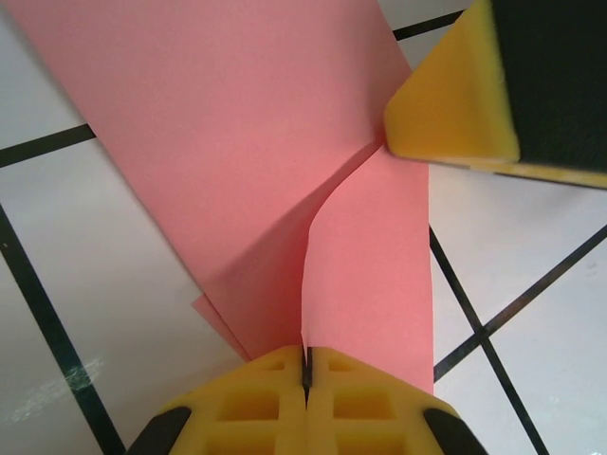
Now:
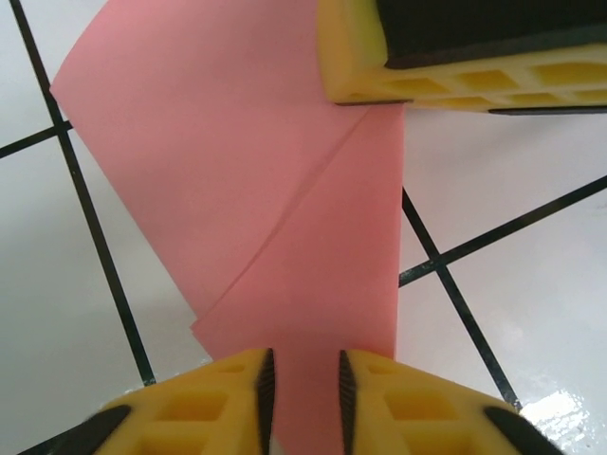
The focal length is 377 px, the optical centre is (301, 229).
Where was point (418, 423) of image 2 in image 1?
on the gripper
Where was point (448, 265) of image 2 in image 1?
[490, 337]
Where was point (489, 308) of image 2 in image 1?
[525, 376]
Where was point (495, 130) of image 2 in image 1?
[513, 192]
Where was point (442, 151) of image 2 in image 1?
[474, 214]
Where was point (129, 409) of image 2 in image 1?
on the gripper
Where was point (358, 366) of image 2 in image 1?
on the gripper
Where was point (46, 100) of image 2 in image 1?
out of view
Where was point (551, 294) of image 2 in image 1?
[567, 354]
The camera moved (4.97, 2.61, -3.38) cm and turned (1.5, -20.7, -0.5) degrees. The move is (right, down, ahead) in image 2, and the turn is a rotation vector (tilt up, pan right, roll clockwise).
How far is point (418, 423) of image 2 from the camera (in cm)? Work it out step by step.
Same point in image 1: it moves with the camera, so can't triangulate
Estimated depth ≈ 6.0 cm
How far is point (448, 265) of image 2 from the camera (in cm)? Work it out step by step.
Same point in image 1: (490, 337)
Lens distortion: small
Corrected for the turn = (490, 337) rotated by (-1.5, 20.7, 0.5) degrees = (712, 387)
Disparity in x = 712 - 448 = 264 px
Pixels from centre = 712 - 301 = 411 px
Depth = (focal length * move right - pixels from centre * move ahead) / disparity = (377 * 4.97 - 411 * (-3.38)) / 264 = (1873.69 - (-1389.18)) / 264 = 3262.87 / 264 = 12.4 cm
